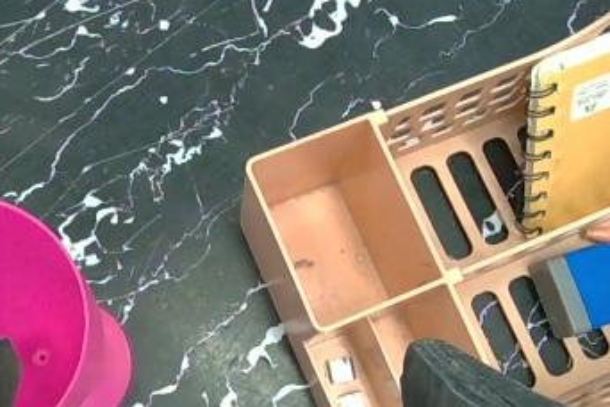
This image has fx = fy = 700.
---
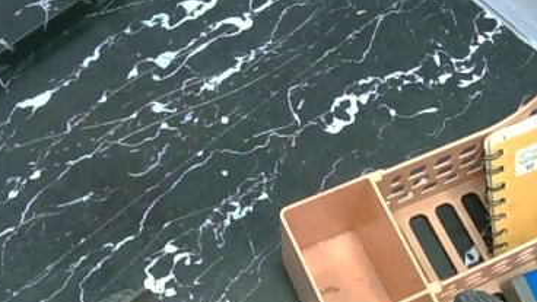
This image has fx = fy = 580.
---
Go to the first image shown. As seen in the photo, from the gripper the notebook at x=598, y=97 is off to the right.
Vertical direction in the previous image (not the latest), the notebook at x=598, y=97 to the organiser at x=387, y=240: down.
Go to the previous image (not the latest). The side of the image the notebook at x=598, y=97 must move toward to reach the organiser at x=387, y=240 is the left.
